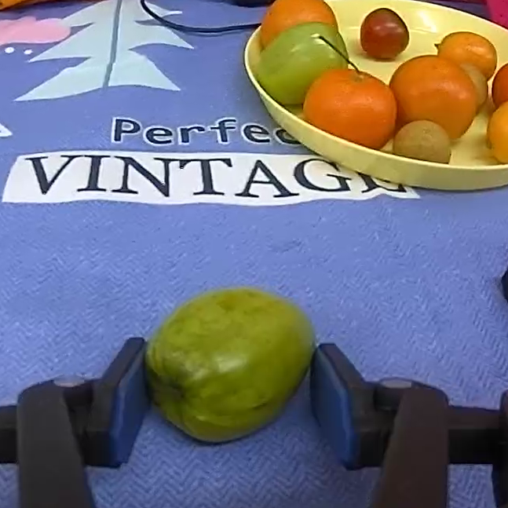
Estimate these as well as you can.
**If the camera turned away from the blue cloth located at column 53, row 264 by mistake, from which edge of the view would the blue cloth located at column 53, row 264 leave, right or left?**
Left.

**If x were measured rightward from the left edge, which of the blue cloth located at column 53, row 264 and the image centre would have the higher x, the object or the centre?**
The centre.

